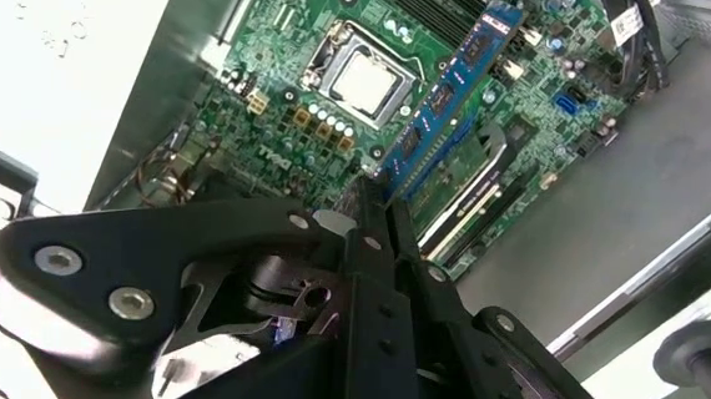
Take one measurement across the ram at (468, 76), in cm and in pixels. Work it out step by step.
Real size ≈ 6.5 cm
Endpoints: (390, 191), (516, 6)
Size in the image = √((516 - 390)² + (191 - 6)²) = 224 px
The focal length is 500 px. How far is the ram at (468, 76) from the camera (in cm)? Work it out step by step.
Distance = focal length · real size / size in the image = 500 · 6.5 / 224 = 14.5 cm
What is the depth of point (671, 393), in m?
0.49
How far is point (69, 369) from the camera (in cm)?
7.2
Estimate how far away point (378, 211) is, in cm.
14.8
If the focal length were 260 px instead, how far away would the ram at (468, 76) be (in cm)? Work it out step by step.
Distance = focal length · real size / size in the image = 260 · 6.5 / 224 = 7.5 cm
